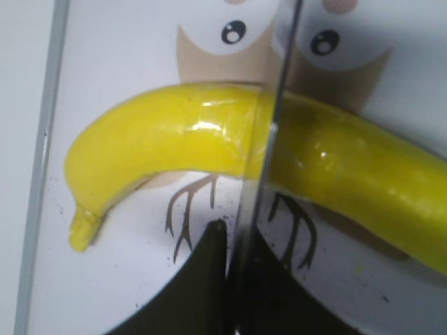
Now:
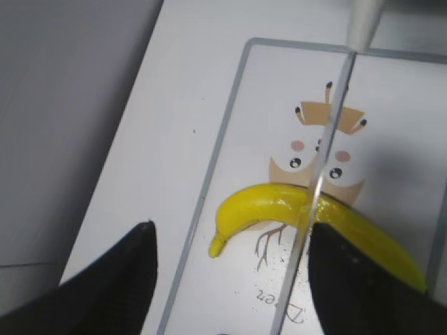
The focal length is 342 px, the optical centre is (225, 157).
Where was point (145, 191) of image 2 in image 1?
out of view
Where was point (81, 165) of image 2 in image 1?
out of view
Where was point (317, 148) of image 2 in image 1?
out of view
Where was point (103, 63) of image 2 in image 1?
out of view
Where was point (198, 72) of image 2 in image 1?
out of view
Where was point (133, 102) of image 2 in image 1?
out of view
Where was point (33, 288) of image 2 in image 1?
out of view
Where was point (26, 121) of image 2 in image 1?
out of view
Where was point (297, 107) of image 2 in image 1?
out of view
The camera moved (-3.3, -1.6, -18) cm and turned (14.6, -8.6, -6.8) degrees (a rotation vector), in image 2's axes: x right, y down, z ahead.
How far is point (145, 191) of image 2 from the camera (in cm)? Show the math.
Match in image 1: out of view, so can't triangulate
Depth by eye ≈ 40.1 cm
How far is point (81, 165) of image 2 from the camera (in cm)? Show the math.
Match in image 1: out of view, so can't triangulate
Depth by eye ≈ 44.7 cm
